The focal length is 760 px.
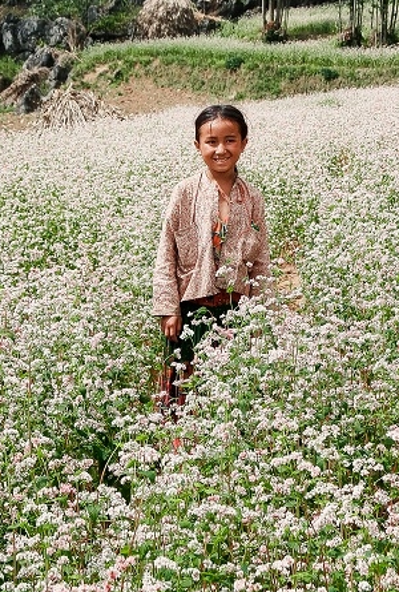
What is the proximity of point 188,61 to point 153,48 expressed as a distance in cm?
394

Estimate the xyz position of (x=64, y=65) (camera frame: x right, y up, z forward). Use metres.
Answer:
(-6.31, 10.77, 34.95)

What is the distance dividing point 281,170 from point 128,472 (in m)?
9.09

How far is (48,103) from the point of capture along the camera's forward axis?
25.8 meters

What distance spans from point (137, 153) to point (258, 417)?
446 inches

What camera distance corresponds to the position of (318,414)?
4.73 metres

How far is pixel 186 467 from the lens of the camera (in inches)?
163

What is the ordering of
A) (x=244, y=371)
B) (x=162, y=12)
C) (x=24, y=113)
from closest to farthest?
1. (x=244, y=371)
2. (x=24, y=113)
3. (x=162, y=12)

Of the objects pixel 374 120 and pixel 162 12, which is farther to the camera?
pixel 162 12

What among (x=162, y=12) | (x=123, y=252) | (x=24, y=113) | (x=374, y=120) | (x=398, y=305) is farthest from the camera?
(x=162, y=12)

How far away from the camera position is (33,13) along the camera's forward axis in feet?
165

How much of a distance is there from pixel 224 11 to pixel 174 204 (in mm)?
48973

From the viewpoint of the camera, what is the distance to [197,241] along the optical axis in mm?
5456

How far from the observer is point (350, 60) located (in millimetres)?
29685

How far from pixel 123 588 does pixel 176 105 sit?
2743 cm

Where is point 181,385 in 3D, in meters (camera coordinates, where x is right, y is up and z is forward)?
(-0.11, -0.57, 5.01)

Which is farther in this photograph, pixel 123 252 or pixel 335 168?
pixel 335 168

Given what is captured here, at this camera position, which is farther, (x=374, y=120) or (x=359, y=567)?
(x=374, y=120)

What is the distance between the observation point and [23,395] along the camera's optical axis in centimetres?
498

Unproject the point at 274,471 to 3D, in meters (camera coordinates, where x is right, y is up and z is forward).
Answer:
(0.43, -0.98, 4.34)

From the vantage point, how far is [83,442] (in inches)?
193

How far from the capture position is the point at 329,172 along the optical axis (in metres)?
12.2

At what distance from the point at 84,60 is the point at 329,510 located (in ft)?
110
